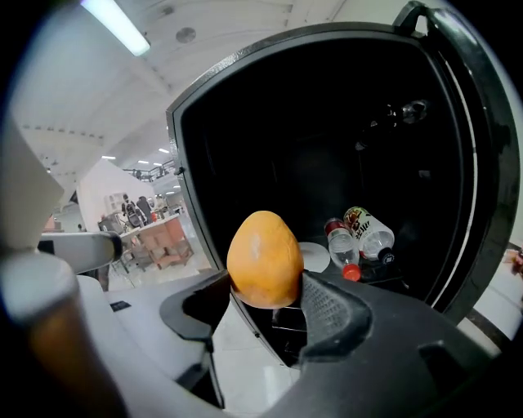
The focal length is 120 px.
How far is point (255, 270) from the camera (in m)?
0.095
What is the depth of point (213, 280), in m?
0.081
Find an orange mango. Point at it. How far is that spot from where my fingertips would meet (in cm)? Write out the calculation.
Where the fingertips would meet: pixel (254, 266), depth ≈ 10.7 cm
Orange mango: pixel (265, 260), depth ≈ 9.5 cm
Ahead = object depth - fingertip depth = 9.5 - 10.7 = -1.2 cm
Right of the fingertips ≈ 0.9 cm
Down from the fingertips ≈ -1.2 cm
Straight-line distance = √(ahead² + right² + down²) = √((-1.2)² + 0.9² + (-1.2)²) = 1.9 cm
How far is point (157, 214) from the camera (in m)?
2.071
